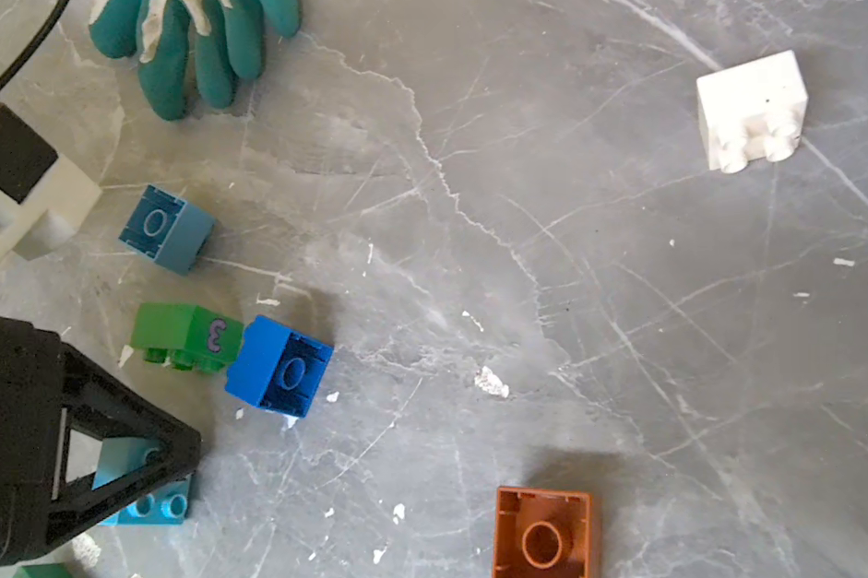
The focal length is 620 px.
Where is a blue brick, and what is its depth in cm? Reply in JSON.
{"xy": [279, 371], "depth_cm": 25.5}
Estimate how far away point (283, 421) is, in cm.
27.4
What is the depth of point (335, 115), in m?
0.317
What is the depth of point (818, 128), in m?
0.236
